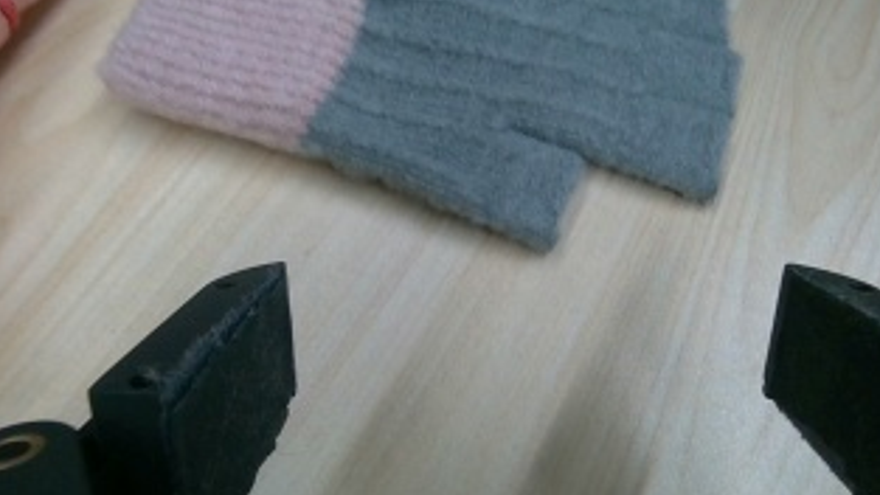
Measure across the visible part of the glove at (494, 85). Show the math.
True size ~ 16.1 cm
Edge pixels: (111, 85), (735, 85)
Size in the image = 735 - 111 = 624 px
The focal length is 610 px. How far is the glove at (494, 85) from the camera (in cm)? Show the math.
Depth = focal length * true size / size in the image = 610 * 16.1 / 624 = 15.7 cm
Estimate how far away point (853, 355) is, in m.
0.077
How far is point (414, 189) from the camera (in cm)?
14.6
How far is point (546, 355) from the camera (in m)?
0.136
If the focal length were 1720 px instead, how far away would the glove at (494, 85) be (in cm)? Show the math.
Depth = focal length * true size / size in the image = 1720 * 16.1 / 624 = 44.4 cm
